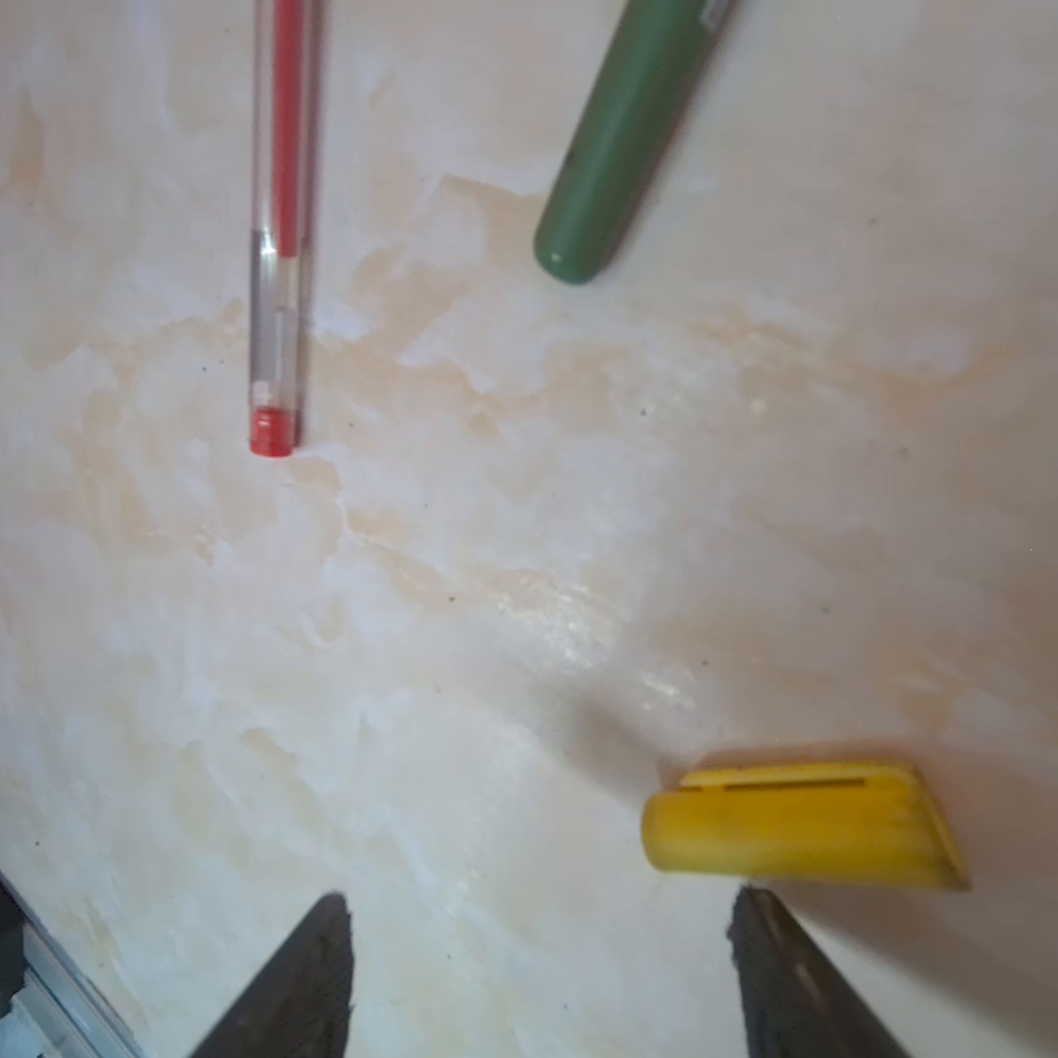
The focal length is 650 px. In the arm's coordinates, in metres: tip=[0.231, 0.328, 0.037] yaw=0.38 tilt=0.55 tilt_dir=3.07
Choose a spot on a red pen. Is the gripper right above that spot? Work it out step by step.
Red pen: at (290, 187)
Going straight down, the gripper lands at: (608, 837)
Offset right in the picture ≈ -0.062 m
Offset up in the picture ≈ 0.106 m
Picture right, in the arm's axes = (cos(yaw), sin(yaw)) = (cos(0.38), sin(0.38)) = (0.929, 0.371)
Picture up, in the arm's axes = (-sin(yaw), cos(yaw)) = (-0.371, 0.929)
Move = offset right * picture right + offset up * picture up = -0.062 * (0.929, 0.371) + 0.106 * (-0.371, 0.929) = (-0.097, 0.075) m
Goal = tip + move = (0.231, 0.328) + (-0.097, 0.075) = (0.134, 0.403) m
Length of the move = sqrt((-0.097)^2 + 0.075^2) = 0.123 m
Lined up (within 0.02 m)? 0.123 >= 0.02, so no
